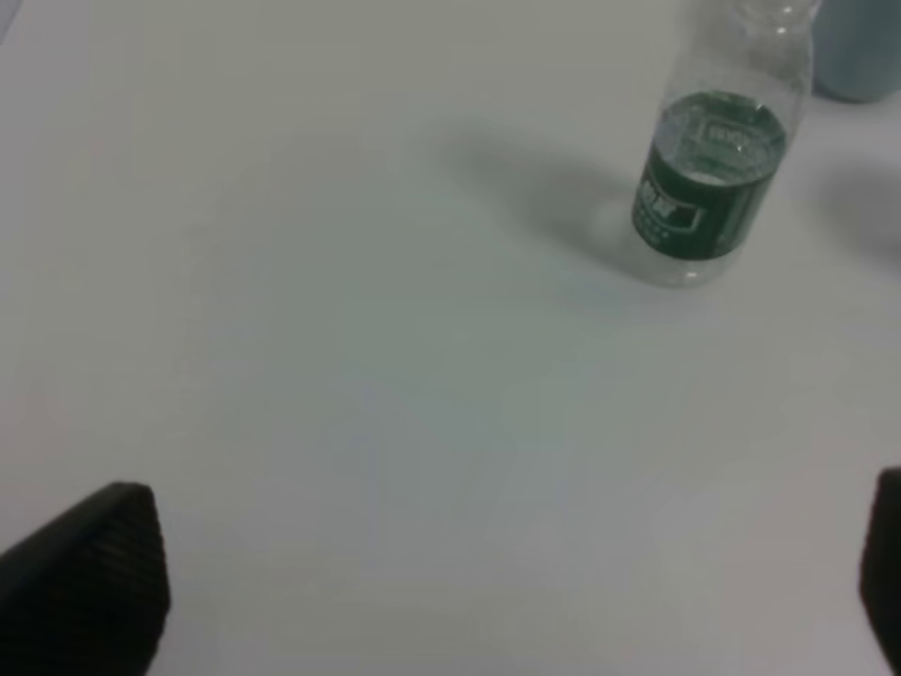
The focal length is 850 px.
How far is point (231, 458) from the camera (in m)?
0.356
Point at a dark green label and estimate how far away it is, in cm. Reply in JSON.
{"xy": [718, 151], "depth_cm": 34.3}
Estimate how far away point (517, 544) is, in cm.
33.9
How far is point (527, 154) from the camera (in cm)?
47.6
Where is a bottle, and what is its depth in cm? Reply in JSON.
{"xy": [736, 97], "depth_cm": 33.1}
